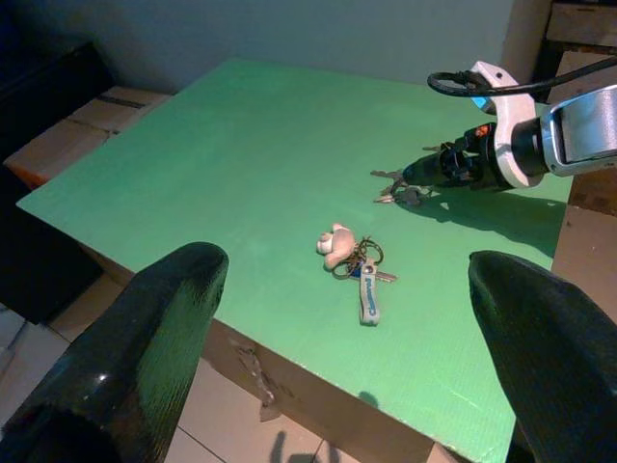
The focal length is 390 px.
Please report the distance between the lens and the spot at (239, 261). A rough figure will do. 40 cm
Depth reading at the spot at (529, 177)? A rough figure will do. 32 cm
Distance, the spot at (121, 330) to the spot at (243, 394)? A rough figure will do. 85 cm
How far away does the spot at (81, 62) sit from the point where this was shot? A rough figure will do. 88 cm
